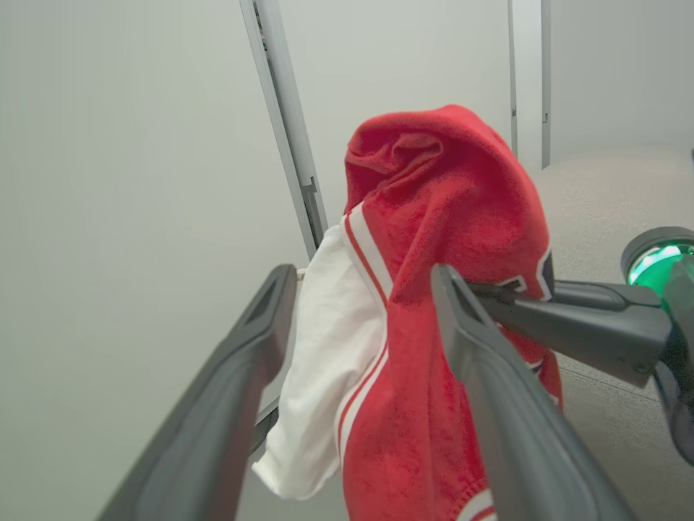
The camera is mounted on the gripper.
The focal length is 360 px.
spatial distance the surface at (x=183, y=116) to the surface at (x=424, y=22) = 0.70 metres
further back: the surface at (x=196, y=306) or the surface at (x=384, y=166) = The surface at (x=196, y=306)
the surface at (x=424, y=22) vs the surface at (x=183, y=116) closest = The surface at (x=183, y=116)
